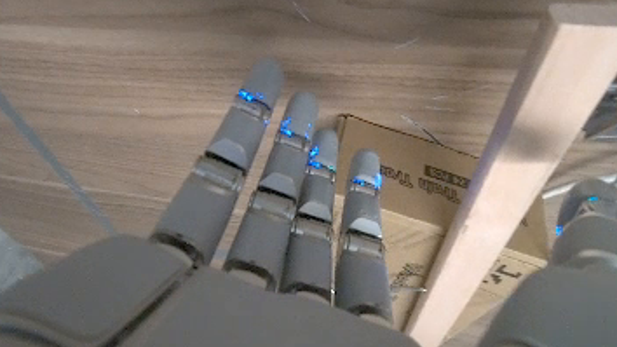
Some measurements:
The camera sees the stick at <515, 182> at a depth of 6.3 in.
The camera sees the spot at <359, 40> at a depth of 9.0 in.
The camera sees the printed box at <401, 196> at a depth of 9.0 in.
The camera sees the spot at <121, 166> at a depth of 15.4 in.
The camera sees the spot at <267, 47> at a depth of 9.8 in.
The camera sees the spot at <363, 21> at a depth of 8.7 in.
